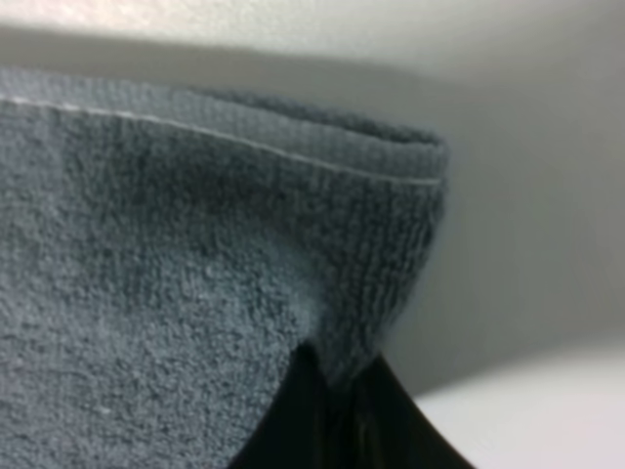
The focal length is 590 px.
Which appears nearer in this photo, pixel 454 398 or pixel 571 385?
pixel 571 385

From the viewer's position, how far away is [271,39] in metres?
0.093

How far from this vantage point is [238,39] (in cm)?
9.4

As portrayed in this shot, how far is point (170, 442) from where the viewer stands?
0.119 meters

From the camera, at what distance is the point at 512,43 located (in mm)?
89

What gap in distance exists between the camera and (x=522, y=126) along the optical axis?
0.310 ft

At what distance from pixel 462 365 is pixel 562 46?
0.202 ft

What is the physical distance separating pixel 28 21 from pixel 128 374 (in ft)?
0.198

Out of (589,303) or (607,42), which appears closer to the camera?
(607,42)

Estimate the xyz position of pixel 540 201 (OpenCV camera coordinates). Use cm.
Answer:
(3.8, -0.6, 10.0)

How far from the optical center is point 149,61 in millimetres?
97

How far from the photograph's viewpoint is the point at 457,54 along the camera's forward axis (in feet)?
0.296

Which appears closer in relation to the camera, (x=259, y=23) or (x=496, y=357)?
(x=259, y=23)

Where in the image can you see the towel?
(392, 204)

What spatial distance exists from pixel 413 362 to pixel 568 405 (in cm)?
3.2

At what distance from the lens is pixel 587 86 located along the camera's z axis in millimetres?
91

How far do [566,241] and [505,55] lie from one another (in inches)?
1.35

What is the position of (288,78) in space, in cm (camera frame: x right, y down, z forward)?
(-0.4, -2.5, 9.6)
